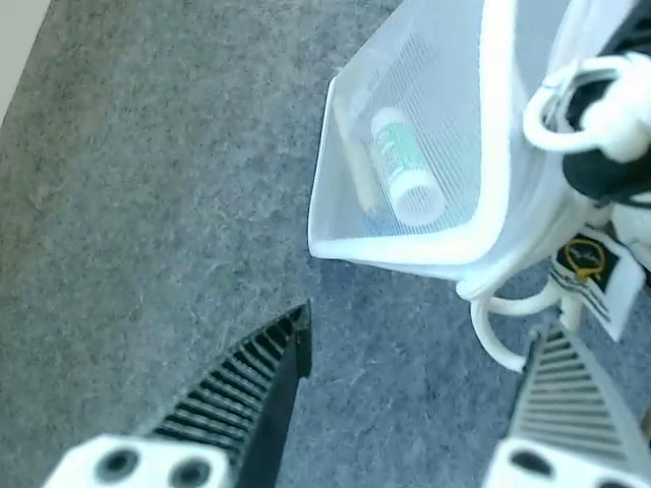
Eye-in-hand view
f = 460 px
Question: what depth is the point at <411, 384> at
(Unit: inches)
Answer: It's roughly 11 inches from the lens.

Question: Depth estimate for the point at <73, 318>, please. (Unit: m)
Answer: The point at <73, 318> sits about 0.38 meters away.

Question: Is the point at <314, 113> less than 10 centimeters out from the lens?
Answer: no

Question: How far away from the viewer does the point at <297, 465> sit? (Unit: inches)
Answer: Close to 12 inches.

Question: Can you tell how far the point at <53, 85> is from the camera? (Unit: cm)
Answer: The depth is 43 centimeters.

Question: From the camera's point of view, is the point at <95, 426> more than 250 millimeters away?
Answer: yes

